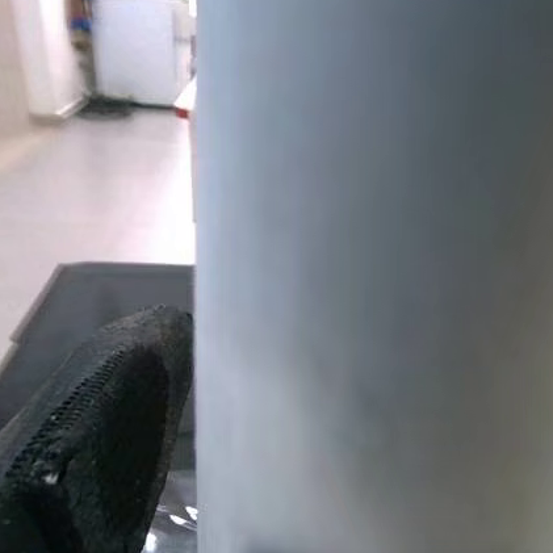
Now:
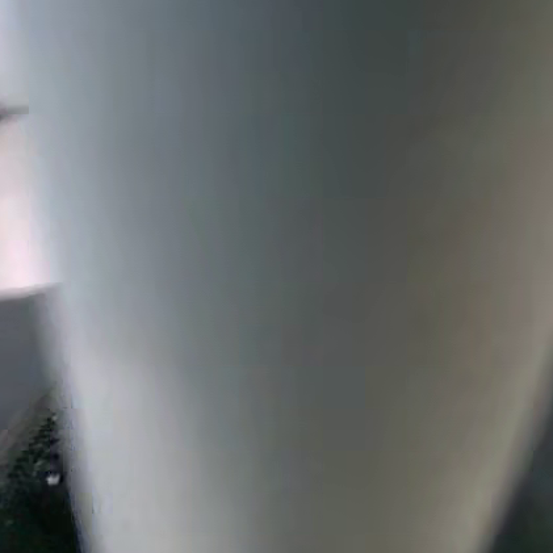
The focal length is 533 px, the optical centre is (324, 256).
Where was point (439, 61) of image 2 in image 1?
out of view
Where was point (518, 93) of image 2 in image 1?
out of view
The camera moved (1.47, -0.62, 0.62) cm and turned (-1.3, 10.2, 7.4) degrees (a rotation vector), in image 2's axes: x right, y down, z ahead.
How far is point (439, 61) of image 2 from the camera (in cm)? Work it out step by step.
In image 1: out of view, so can't triangulate
Depth by eye ~ 4.3 cm
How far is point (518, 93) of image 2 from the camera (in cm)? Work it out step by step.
In image 1: out of view, so can't triangulate
Depth by eye ~ 4.5 cm
